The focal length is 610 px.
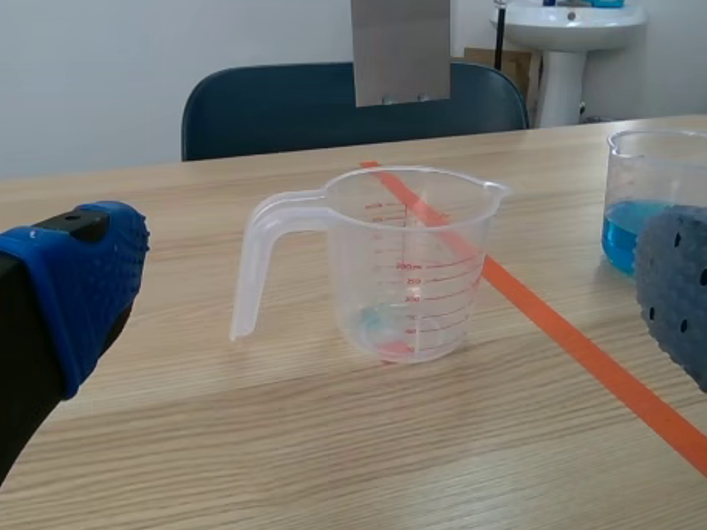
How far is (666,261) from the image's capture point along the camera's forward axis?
0.10m

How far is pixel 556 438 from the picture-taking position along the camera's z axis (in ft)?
0.93

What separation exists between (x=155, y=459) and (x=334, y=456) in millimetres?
79

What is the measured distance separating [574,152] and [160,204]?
45.1 cm

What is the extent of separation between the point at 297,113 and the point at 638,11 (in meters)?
2.42

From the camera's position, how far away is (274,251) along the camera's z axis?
45.4cm

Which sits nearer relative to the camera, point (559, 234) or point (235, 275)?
point (235, 275)

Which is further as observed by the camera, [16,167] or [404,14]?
[16,167]

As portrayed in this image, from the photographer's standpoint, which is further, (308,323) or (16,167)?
(16,167)

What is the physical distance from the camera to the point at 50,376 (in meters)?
0.09

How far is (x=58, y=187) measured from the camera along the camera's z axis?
57.5 centimetres

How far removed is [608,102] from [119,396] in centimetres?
289.1

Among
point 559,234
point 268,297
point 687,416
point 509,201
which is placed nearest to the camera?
point 687,416

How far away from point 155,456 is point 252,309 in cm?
9.1

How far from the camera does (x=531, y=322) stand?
1.217 ft

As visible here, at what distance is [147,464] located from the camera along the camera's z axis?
0.26 meters

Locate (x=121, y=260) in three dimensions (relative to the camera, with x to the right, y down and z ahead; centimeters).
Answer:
(-3.9, -0.1, 10.2)

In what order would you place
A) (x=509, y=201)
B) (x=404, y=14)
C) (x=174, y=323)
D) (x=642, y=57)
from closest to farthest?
(x=404, y=14), (x=174, y=323), (x=509, y=201), (x=642, y=57)

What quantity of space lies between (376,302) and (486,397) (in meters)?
0.07

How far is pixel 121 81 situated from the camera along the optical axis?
1064 millimetres

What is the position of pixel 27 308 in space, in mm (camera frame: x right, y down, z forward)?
(-44, 6, 80)

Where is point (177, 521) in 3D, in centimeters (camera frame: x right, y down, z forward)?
(-6.9, 10.0, 23.9)

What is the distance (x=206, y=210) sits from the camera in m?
0.53
